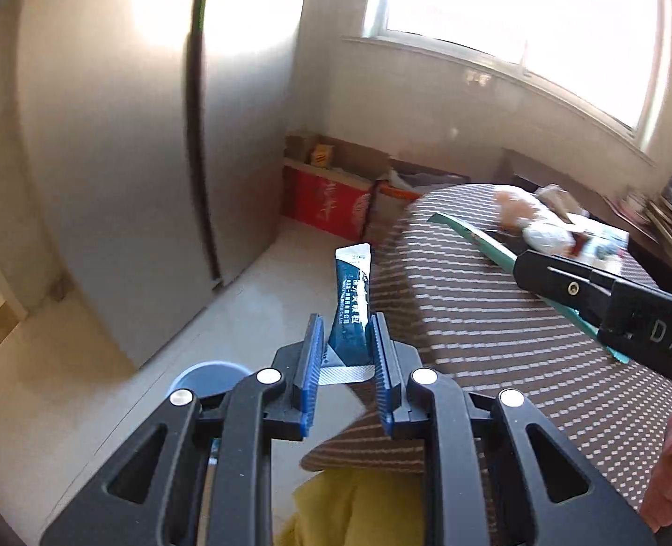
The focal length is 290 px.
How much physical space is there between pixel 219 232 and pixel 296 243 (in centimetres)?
48.9

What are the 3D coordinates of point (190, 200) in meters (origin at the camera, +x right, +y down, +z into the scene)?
(-0.404, -0.195, 0.711)

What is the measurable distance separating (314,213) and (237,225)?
0.487 meters

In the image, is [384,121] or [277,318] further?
[384,121]

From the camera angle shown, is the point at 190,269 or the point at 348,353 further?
the point at 190,269

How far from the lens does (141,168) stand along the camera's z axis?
1.678 ft

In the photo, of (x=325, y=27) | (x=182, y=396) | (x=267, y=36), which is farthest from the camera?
(x=325, y=27)

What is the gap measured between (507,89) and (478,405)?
1276mm

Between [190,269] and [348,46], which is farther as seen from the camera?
[348,46]

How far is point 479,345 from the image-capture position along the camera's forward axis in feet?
0.641

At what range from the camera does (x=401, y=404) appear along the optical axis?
3.13 inches

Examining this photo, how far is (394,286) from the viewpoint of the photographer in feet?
0.860

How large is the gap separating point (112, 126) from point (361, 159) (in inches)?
44.36

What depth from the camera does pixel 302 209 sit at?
1.395m

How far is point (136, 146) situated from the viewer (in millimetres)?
471

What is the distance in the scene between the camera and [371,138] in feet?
4.122

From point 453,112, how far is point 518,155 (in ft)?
1.082

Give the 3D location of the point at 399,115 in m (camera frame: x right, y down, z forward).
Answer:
(0.280, -0.696, 1.129)

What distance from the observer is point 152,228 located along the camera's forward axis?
0.622m

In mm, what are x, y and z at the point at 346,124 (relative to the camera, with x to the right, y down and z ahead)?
(44, -710, 1259)

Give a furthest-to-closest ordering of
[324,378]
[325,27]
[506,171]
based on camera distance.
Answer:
[325,27], [506,171], [324,378]

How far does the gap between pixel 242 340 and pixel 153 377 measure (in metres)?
0.341

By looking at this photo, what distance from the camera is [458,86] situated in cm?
93.7
